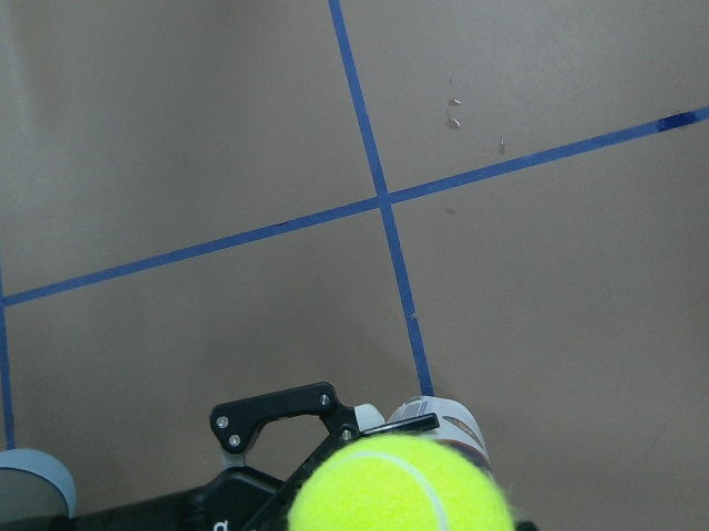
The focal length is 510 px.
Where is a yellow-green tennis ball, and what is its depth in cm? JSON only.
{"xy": [388, 481], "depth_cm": 15.9}
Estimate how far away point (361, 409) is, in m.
0.28
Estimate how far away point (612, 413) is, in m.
0.39
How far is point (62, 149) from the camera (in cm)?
52.3
